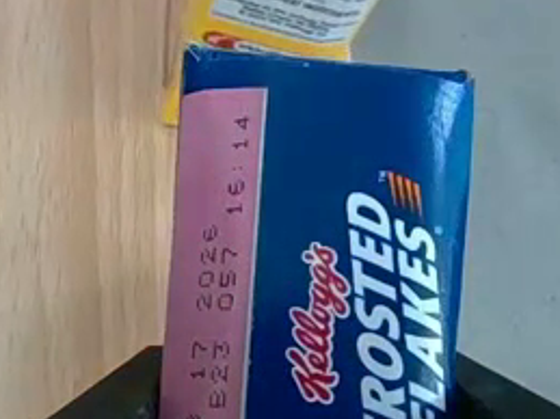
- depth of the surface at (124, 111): 10 in
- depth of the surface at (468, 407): 3 in
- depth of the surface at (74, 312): 8 in
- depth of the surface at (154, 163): 9 in
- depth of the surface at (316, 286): 4 in
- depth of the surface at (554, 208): 61 in
